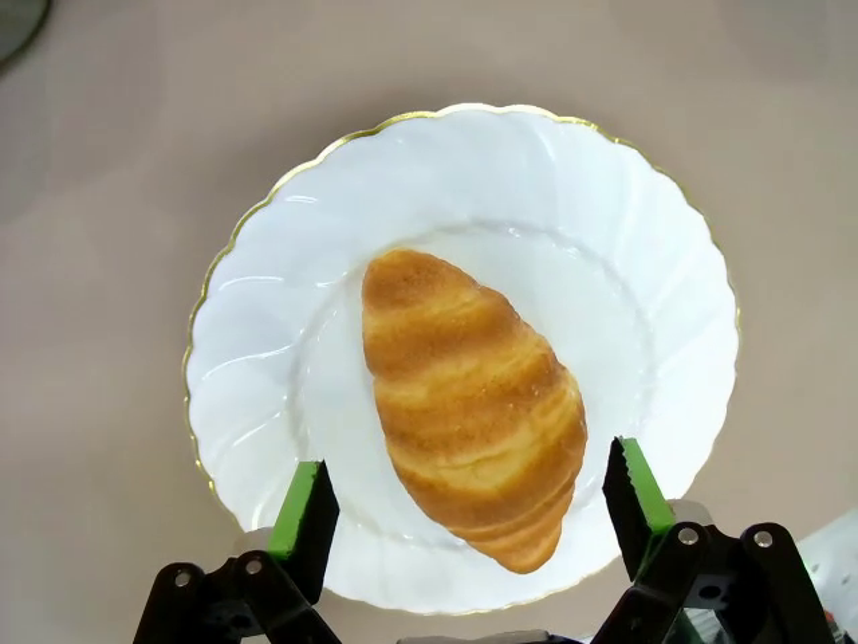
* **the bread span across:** 6.7 centimetres
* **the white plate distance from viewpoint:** 15.4 centimetres
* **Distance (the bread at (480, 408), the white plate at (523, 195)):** 7.0 centimetres
